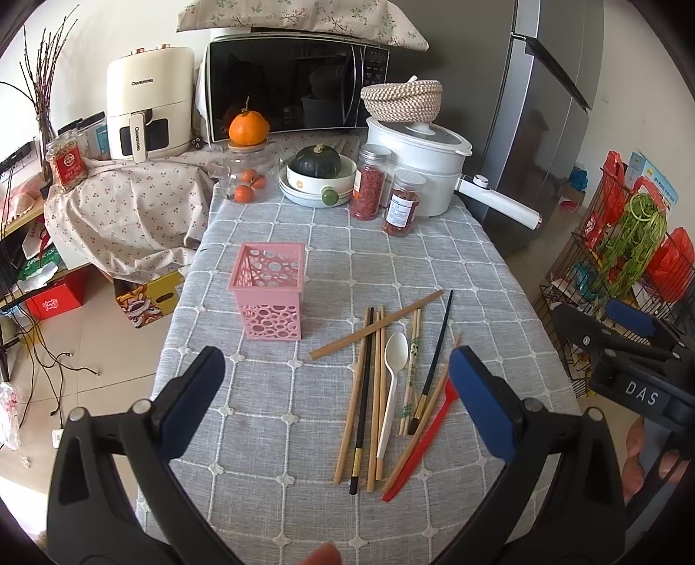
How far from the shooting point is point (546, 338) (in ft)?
1.135

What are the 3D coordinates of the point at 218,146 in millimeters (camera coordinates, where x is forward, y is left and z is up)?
(567, 293, 316)

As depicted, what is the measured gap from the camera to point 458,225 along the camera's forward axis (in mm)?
558

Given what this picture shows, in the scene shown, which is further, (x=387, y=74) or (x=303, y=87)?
(x=387, y=74)

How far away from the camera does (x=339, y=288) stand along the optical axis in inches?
15.70

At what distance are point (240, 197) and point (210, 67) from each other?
30.4cm

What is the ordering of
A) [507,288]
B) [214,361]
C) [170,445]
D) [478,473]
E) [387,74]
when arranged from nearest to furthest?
[170,445], [214,361], [478,473], [507,288], [387,74]

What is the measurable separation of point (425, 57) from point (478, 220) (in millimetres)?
539

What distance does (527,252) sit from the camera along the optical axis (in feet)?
3.522

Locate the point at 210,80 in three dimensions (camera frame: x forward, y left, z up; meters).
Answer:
(0.402, 0.261, 0.401)

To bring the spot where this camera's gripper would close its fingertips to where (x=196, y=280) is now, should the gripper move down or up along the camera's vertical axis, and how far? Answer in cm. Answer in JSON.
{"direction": "up", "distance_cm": 2.4}

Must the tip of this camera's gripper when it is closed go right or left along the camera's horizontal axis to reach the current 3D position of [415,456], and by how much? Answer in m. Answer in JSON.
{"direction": "right", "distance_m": 0.085}

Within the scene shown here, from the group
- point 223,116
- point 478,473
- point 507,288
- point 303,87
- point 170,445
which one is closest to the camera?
point 170,445

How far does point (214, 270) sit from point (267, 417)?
0.809ft

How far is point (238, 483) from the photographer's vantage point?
19.1 cm

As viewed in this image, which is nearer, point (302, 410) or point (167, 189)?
point (302, 410)

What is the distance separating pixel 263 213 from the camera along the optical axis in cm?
51.6

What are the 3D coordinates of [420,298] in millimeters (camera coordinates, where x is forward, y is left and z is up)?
(399, -131, -39)

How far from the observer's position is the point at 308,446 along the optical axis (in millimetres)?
234

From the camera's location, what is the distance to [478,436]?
24.0cm

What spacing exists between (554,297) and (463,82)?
0.632m

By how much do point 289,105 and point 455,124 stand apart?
459 mm

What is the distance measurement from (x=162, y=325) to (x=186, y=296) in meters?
0.420

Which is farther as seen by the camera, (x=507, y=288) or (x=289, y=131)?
(x=289, y=131)

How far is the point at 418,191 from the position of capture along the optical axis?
1.442ft

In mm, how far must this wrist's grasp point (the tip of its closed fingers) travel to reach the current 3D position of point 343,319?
232

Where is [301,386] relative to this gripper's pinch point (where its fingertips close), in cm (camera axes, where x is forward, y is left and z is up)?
(15.4, 3.9, -9.4)
